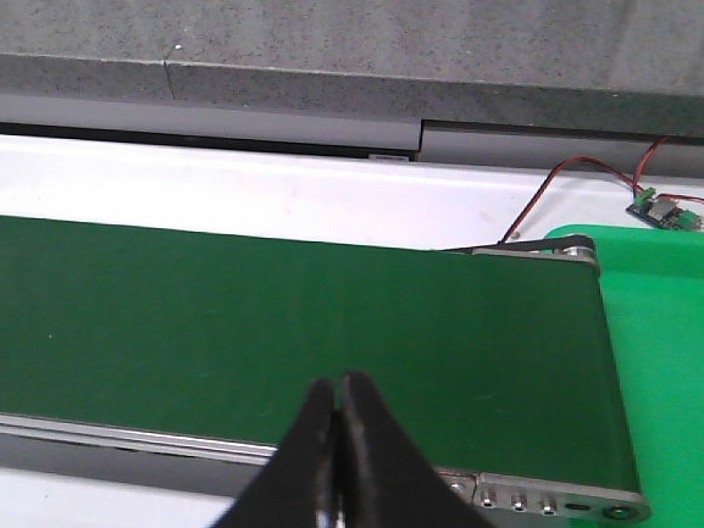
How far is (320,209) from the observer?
524mm

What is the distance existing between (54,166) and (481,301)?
0.425 meters

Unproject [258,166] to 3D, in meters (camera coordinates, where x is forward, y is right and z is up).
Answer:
(0.565, -0.089, 0.092)

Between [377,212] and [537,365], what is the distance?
226 mm

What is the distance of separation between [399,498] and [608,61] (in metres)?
0.526

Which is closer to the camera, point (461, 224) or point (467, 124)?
point (461, 224)

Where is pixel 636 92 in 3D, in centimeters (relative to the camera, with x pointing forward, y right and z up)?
(48.1, 22.3, 13.5)

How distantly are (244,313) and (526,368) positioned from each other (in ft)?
0.539

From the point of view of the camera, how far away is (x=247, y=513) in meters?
0.070

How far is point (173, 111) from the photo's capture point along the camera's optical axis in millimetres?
564

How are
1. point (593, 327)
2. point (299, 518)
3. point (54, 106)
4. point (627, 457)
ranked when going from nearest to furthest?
point (299, 518) < point (627, 457) < point (593, 327) < point (54, 106)

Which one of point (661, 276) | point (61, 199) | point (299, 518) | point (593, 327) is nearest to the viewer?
point (299, 518)

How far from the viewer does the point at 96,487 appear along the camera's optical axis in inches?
13.92

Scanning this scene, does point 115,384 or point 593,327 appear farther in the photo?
point 593,327

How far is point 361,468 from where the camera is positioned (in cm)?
8.1

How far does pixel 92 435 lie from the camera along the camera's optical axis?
31.1cm

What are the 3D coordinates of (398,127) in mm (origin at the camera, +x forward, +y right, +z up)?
(552, 42, 125)

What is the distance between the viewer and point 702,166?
54.5cm

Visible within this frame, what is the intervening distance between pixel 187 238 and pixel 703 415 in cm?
34.9

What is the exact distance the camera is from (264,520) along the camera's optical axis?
0.223ft

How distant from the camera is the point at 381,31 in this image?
55.3cm

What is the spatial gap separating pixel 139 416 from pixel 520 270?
0.789ft
